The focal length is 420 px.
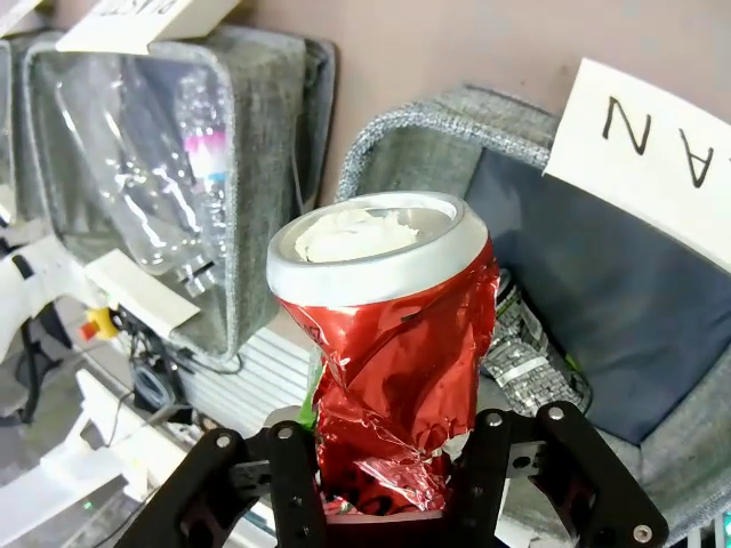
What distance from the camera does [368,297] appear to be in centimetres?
9.5

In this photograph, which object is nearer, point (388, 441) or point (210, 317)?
point (388, 441)

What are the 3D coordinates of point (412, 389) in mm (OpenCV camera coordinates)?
(14, 26, 100)

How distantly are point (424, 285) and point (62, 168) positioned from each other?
42.7cm

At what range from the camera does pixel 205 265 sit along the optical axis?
1.134 ft

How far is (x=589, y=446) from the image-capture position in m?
0.088

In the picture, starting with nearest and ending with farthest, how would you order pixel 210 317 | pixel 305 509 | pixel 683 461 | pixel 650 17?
pixel 305 509
pixel 650 17
pixel 683 461
pixel 210 317

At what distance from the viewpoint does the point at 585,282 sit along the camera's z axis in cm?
21.3

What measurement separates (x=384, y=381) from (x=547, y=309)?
0.176m

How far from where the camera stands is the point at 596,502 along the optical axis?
0.070 m

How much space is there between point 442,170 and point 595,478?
0.583ft

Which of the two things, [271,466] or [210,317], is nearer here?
[271,466]

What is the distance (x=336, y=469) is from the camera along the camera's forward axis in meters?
0.102

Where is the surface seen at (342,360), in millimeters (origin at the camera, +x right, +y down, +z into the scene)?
(-3, 18, 98)

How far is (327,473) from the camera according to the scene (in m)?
0.102

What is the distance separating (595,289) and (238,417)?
2.260 feet

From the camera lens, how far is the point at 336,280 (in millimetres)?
97
